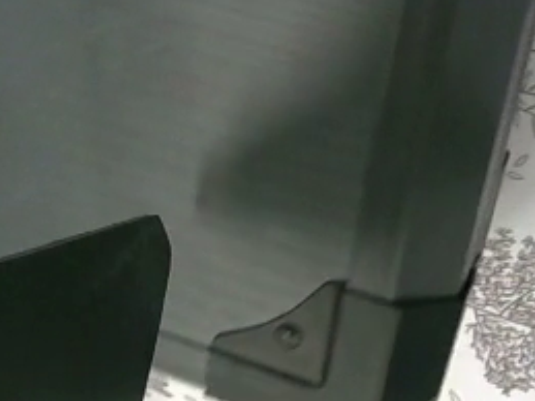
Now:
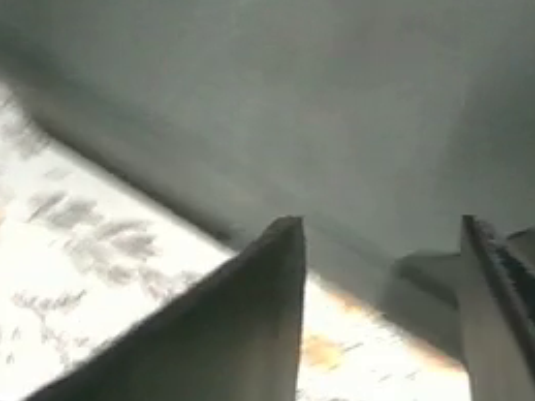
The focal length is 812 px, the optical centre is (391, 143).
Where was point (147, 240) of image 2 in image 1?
hidden
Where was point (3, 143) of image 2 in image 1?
out of view
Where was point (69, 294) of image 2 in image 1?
hidden
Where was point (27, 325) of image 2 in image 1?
out of view
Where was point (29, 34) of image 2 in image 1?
out of view
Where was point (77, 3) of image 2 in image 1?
out of view
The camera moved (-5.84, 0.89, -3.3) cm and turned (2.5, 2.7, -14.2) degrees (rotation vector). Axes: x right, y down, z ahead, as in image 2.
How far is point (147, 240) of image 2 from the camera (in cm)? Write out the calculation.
In image 1: hidden, so can't triangulate
Depth by eye ≈ 34.7 cm
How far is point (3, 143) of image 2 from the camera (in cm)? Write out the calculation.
In image 1: out of view, so can't triangulate
Depth by eye ≈ 35.8 cm
